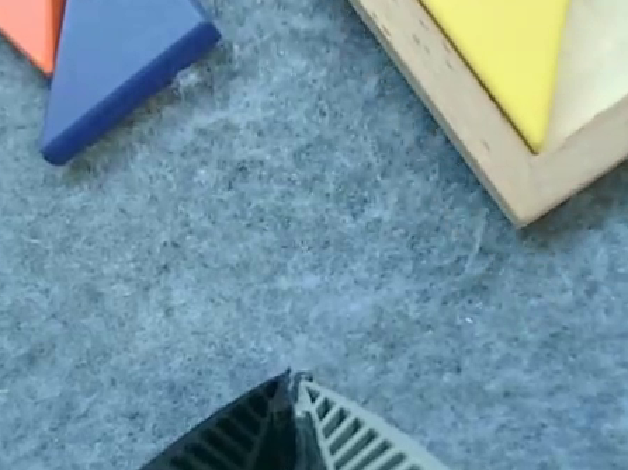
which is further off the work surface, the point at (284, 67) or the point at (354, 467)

the point at (354, 467)

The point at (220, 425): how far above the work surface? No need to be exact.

24 mm

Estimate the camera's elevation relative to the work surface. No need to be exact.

131 mm

